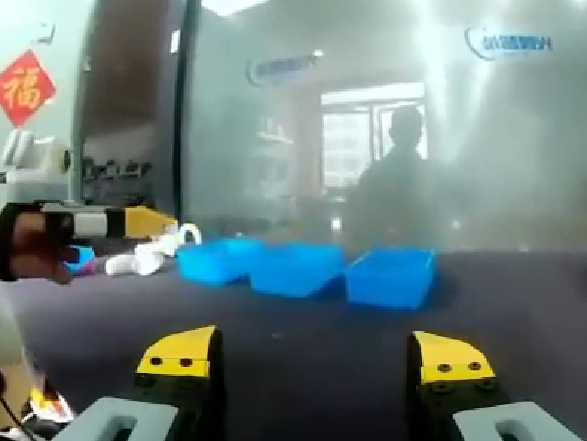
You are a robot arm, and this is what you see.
In terms of depth, which comes first from the camera: the spot at 497,172 or the spot at 335,146?
A. the spot at 335,146 B. the spot at 497,172
B. the spot at 497,172
Give me the range from the camera to the spot at 443,98.
A. 34.9 centimeters B. 18.7 centimeters C. 65.1 centimeters
C. 65.1 centimeters
Of the spot at 428,140 and the spot at 311,106, which one is farther from the camera?
A. the spot at 428,140 B. the spot at 311,106
B. the spot at 311,106
What is the depth value of the spot at 225,31?
A. 51.4 centimeters B. 29.0 centimeters C. 90.9 centimeters
C. 90.9 centimeters
how far the spot at 311,106 from the spot at 443,98
A. 18.7 centimeters B. 35.0 centimeters C. 65.6 centimeters D. 122.9 centimeters
B. 35.0 centimeters
I need the actual distance from the spot at 428,140 to the spot at 225,31, not the on-screen one.
A. 214.3 centimeters B. 361.8 centimeters C. 127.0 centimeters D. 75.2 centimeters
D. 75.2 centimeters
12 centimeters — is the spot at 143,382 closer than that to the camera?
A. Yes B. No
A. Yes
